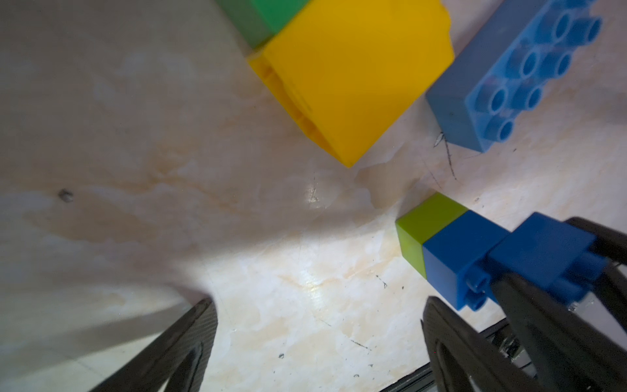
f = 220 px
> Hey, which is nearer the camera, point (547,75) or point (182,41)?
point (182,41)
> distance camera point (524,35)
8.3 cm
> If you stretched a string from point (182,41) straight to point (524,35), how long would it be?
11.9 cm
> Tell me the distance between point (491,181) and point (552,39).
8.4 cm
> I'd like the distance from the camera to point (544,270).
8.3 cm
